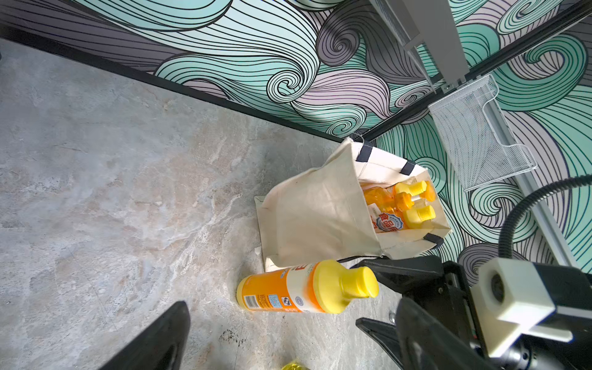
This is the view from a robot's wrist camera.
Prompt: what's the forward distance to the bottle at (319,287) from the fingertips along the gripper's pointing direction
Response: 96 mm more.

Prompt: If you want to line up with the bottle at (319,287), is it a left or a right move?
Response: For the bottle at (319,287), it's right.

